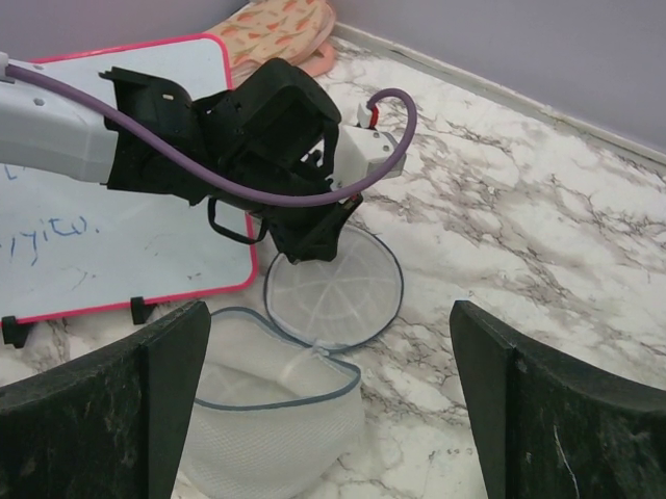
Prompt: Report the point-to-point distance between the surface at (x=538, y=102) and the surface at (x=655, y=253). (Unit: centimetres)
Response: It's about 27.1 cm.

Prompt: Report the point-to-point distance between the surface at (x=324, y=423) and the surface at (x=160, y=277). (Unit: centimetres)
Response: It's about 24.8 cm.

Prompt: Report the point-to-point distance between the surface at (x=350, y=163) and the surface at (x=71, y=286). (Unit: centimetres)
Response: It's about 35.0 cm.

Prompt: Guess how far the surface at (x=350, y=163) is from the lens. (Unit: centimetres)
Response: Looks like 39.6 cm.

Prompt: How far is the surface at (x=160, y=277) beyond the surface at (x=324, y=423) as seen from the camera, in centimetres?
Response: It's 10.8 cm deeper.

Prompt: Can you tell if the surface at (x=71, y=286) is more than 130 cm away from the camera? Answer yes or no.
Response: no

